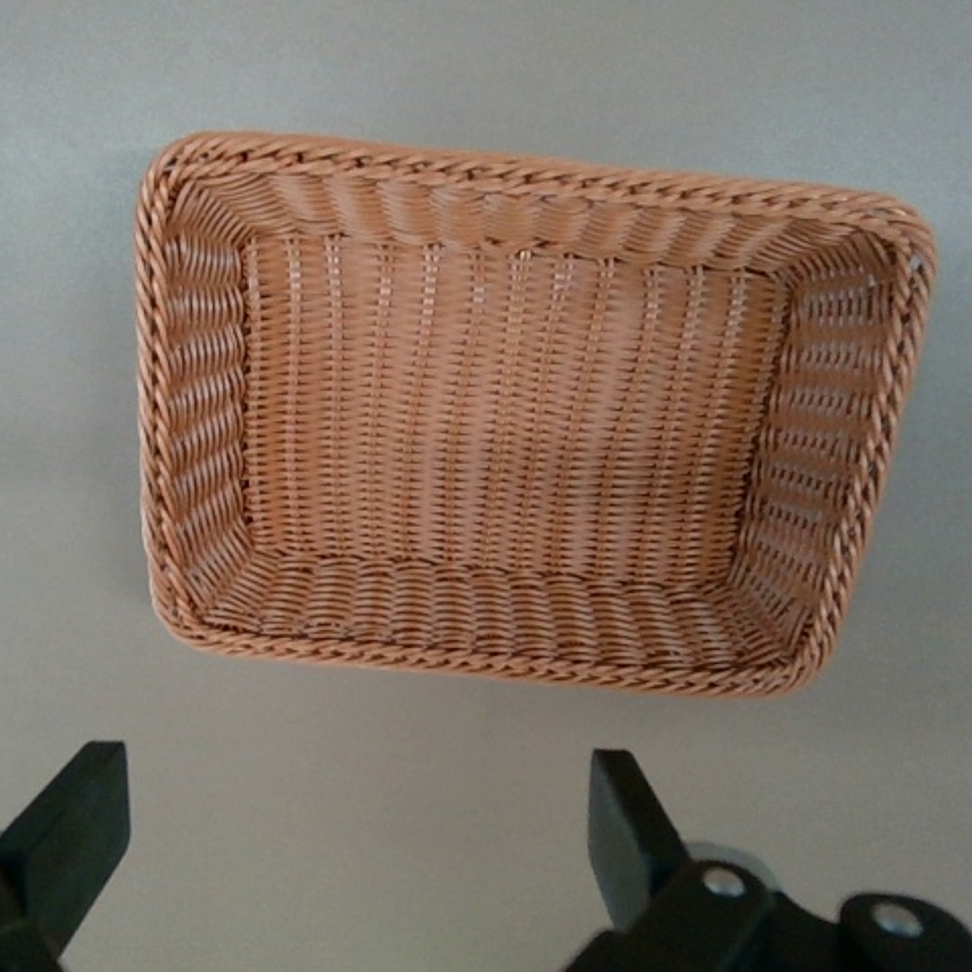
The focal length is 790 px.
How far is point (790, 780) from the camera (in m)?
0.494
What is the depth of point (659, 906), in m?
0.101
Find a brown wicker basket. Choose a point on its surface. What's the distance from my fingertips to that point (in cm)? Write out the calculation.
Where the fingertips would meet: at (360, 791), depth ≈ 16.4 cm
Brown wicker basket: at (509, 416), depth ≈ 41.8 cm
Ahead = object depth − fingertip depth = 41.8 − 16.4 = 25.4 cm
Right of the fingertips ≈ 6.3 cm
Down from the fingertips ≈ -10.4 cm
Straight-line distance = √(ahead² + right² + down²) = √(25.4² + 6.3² + (-10.4)²) = 28.2 cm
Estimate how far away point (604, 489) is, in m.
0.429
